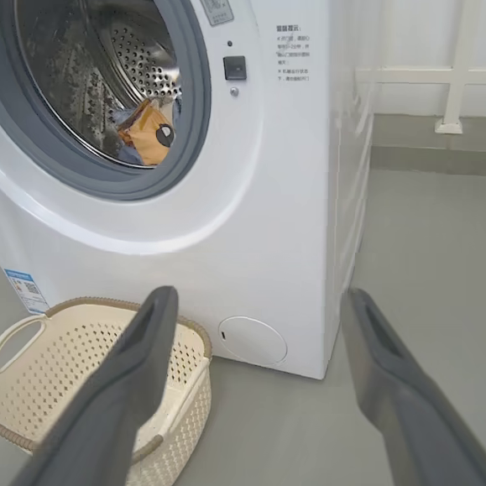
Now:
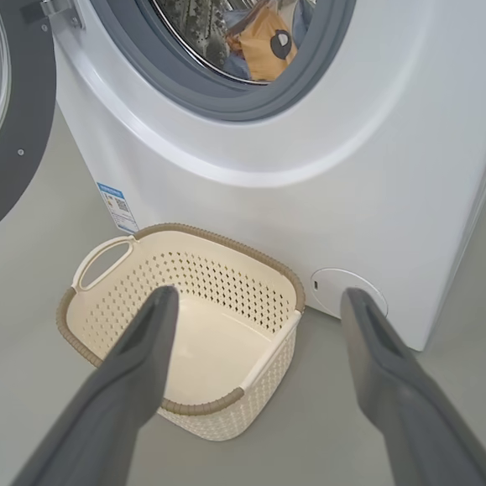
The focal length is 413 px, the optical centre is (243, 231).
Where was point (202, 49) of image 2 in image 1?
[99, 142]
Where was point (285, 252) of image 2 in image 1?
[190, 310]
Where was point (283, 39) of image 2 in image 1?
[166, 131]
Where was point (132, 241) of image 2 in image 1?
[44, 319]
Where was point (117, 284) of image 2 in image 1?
[30, 366]
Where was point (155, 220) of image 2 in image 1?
[65, 297]
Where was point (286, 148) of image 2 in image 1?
[177, 219]
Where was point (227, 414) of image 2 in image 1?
[150, 465]
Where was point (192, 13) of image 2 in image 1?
[87, 111]
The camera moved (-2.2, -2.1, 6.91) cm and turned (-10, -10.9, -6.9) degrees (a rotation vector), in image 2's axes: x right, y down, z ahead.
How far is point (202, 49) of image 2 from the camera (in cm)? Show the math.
In image 1: (99, 142)
Lens distortion: small
With the camera's turn undone = (99, 142) rotated by (10, 10.9, 6.9) degrees = (193, 56)
Disparity in x = 193 - 202 = -9 px, too small to triangulate
Depth by eye: about 53.1 cm
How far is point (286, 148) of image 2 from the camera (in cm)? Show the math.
In image 1: (177, 219)
Lens distortion: small
With the camera's turn undone = (177, 219) rotated by (10, 10.9, 6.9) degrees = (262, 143)
Disparity in x = 262 - 286 = -24 px
Pixels from centre = 262 - 243 = 19 px
Depth = (focal length * move right - pixels from centre * move ahead) / disparity = (413 * (-2.2) - 19 * 6.91) / (-24) = (-908.6 - 131.29) / (-24) = -1039.89 / (-24) = 43.3 cm
